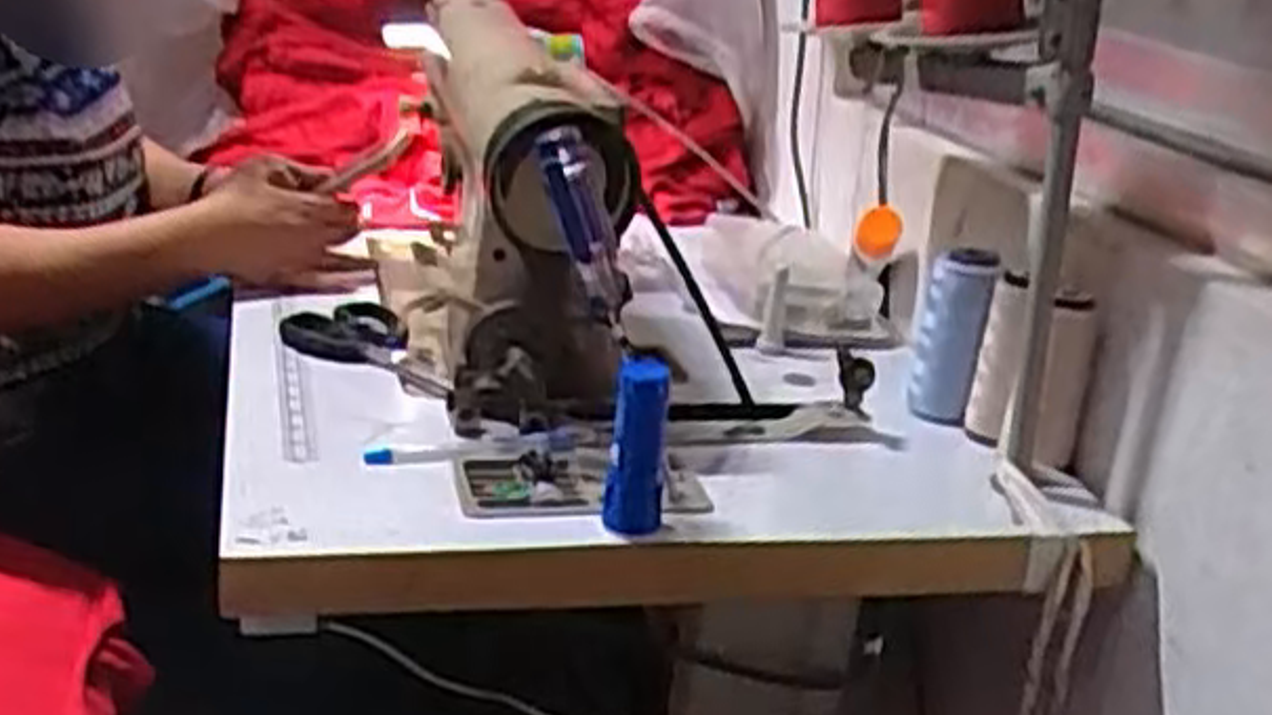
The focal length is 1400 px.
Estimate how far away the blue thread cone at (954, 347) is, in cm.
95.4
